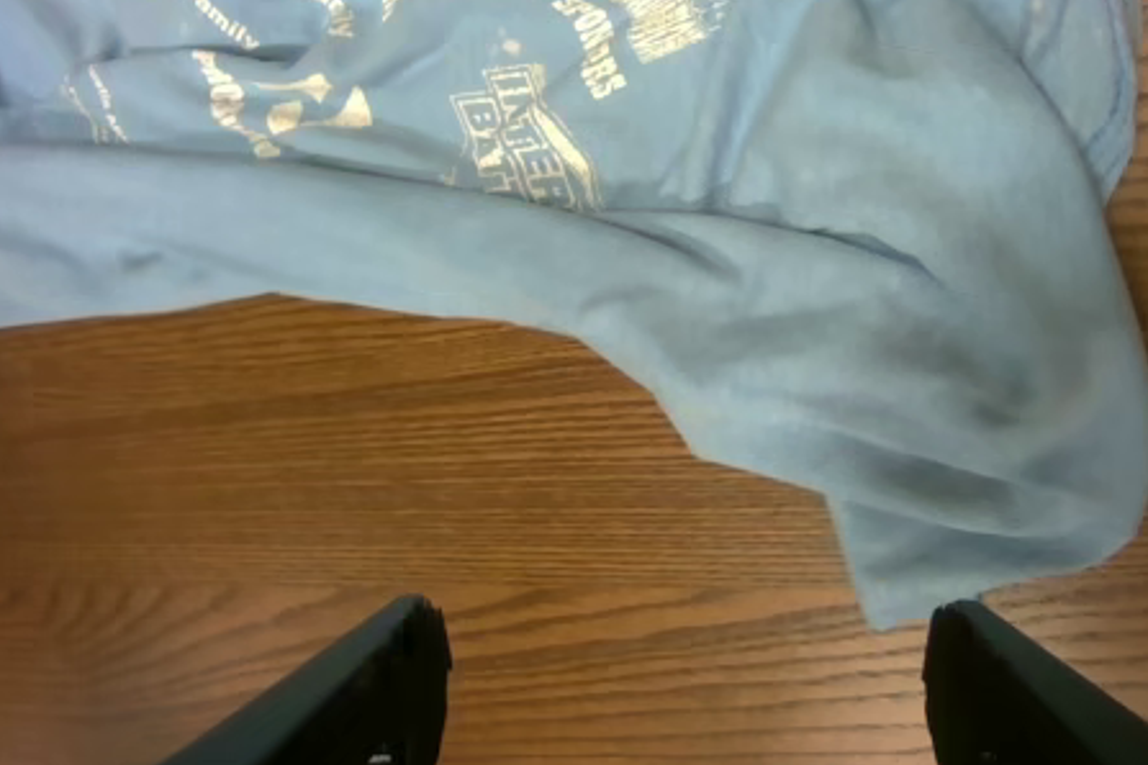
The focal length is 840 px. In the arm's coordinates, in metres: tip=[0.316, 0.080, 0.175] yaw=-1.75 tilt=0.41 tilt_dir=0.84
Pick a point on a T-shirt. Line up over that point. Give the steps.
T-shirt: at (699, 121)
Where the gripper would land: (873, 351)
Gap right in the image ≈ -0.064 m
Gap up in the image ≈ 0.065 m
Image right, in the arm's axes = (cos(yaw), sin(yaw)) = (cos(-1.75), sin(-1.75)) = (-0.178, -0.984)
Image up, in the arm's axes = (-sin(yaw), cos(yaw)) = (0.984, -0.178)
Move = gap right × image right + gap up × image up = -0.064 × (-0.178, -0.984) + 0.065 × (0.984, -0.178) = (0.075, 0.051) m
Target = tip + move = (0.316, 0.080) + (0.075, 0.051) = (0.391, 0.131) m
Length of the move = √(0.075² + 0.051²) = 0.091 m
Lined up to begin with (within 0.02 m)? 0.091 ≥ 0.02, so no
